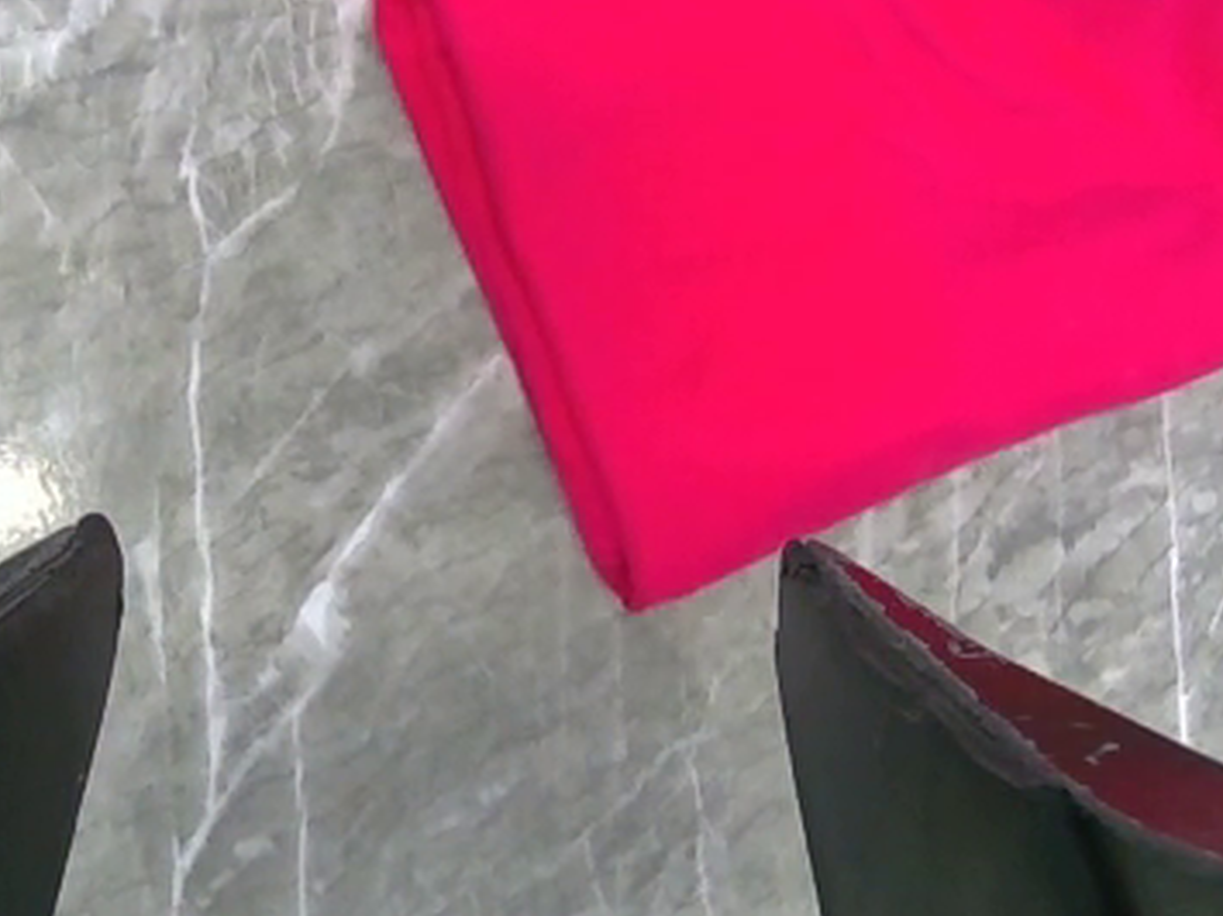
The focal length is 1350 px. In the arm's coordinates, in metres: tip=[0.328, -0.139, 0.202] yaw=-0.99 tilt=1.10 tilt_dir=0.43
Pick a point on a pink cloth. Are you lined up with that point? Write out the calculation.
Pink cloth: pixel (842, 187)
Where the gripper would land, going straight down: (260, 623)
Offset right in the picture ≈ 0.148 m
Offset up in the picture ≈ 0.119 m
Picture right, in the arm's axes = (cos(yaw), sin(yaw)) = (cos(-0.99), sin(-0.99)) = (0.549, -0.836)
Picture up, in the arm's axes = (-sin(yaw), cos(yaw)) = (0.836, 0.549)
Move = offset right × picture right + offset up × picture up = 0.148 × (0.549, -0.836) + 0.119 × (0.836, 0.549) = (0.181, -0.058) m
Goal = tip + move = (0.328, -0.139) + (0.181, -0.058) = (0.509, -0.197) m
Distance to move = √(0.181² + (-0.058)²) = 0.190 m
Lined up (within 0.02 m)? 0.190 ≥ 0.02, so no
